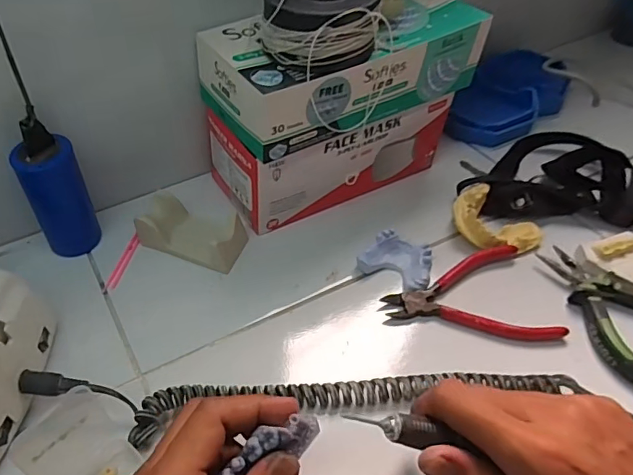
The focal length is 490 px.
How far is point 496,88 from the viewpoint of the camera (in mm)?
572

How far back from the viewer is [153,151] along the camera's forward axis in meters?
0.513

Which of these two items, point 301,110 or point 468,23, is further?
point 468,23

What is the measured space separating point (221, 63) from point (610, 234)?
35.4cm

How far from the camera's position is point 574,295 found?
418mm

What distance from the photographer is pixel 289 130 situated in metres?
0.375

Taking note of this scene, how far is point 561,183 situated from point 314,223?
229mm

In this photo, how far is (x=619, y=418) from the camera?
28.7 centimetres

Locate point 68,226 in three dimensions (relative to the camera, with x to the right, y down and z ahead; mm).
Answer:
(-213, -10, 391)

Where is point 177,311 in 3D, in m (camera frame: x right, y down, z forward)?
(-0.149, 0.079, 0.502)

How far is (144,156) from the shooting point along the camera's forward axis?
19.95 inches

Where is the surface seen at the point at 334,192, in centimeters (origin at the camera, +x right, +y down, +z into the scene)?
(1.2, -4.1, 46.4)

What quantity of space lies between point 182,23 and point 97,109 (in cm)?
12.9

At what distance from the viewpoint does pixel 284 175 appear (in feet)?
1.369

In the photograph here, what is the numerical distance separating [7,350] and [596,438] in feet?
1.100

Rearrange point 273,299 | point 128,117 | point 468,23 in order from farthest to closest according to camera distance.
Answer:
point 273,299 → point 128,117 → point 468,23

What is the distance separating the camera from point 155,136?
1.682 feet

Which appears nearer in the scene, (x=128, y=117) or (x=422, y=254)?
(x=422, y=254)

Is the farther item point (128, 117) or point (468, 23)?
point (128, 117)

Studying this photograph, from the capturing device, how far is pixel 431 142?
0.501 metres

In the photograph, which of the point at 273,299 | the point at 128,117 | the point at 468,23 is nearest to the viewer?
the point at 468,23

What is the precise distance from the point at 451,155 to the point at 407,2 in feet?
0.523

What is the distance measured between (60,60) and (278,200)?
0.250 metres
